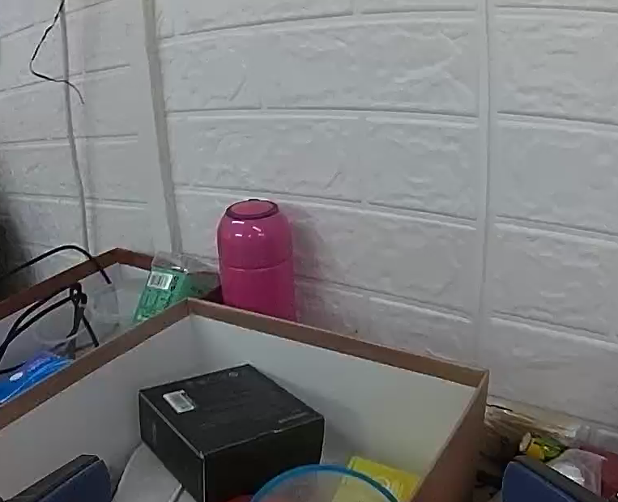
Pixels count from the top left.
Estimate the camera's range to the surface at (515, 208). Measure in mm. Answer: Its depth is about 417 millimeters.
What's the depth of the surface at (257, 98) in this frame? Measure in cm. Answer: I'd say 51.8 centimeters.
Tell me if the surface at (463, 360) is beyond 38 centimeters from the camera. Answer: Yes.
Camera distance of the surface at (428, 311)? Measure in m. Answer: Maybe 0.485 meters.
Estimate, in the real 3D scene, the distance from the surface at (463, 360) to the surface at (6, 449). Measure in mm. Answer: Straight line: 356 millimeters.
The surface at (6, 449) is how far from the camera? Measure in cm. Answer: Depth: 35.8 centimeters.
